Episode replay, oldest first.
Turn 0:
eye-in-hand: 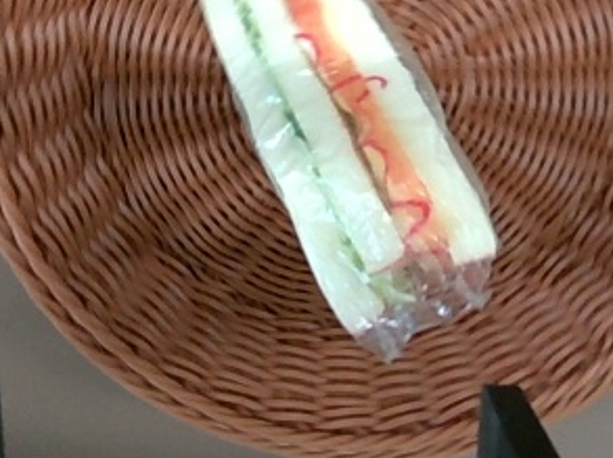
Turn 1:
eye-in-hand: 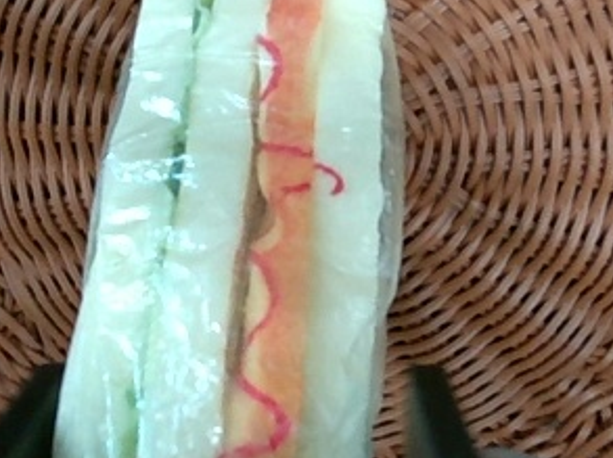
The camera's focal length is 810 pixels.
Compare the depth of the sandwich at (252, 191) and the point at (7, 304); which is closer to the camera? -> sandwich at (252, 191)
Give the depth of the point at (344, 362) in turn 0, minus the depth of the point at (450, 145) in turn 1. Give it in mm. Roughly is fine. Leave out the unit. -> 125
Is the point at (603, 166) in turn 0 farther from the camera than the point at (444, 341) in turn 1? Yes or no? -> yes
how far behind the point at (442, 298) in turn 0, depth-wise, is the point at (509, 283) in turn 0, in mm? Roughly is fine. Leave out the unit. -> 128
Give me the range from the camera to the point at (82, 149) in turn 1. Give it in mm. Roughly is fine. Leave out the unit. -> 226
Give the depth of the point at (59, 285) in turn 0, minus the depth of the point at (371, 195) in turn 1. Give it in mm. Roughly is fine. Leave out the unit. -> 156
